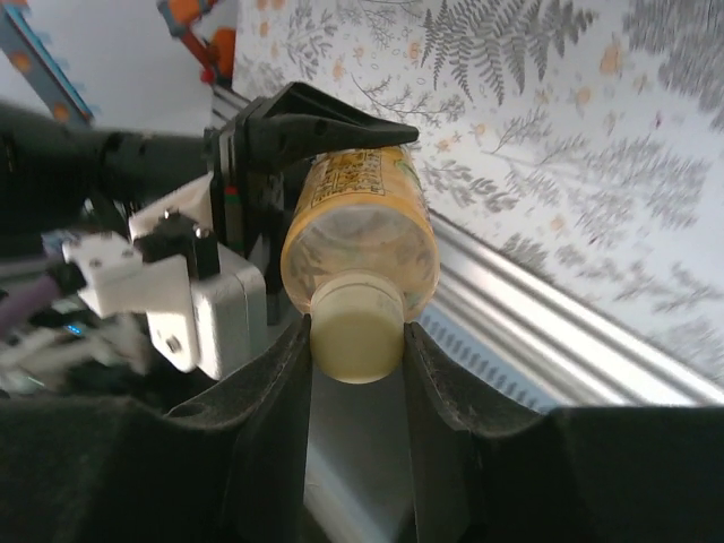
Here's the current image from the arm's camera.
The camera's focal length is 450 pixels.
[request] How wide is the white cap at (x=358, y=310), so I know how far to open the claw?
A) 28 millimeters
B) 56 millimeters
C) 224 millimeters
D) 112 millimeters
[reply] A) 28 millimeters
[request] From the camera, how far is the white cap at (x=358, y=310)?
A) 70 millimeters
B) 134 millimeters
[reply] B) 134 millimeters
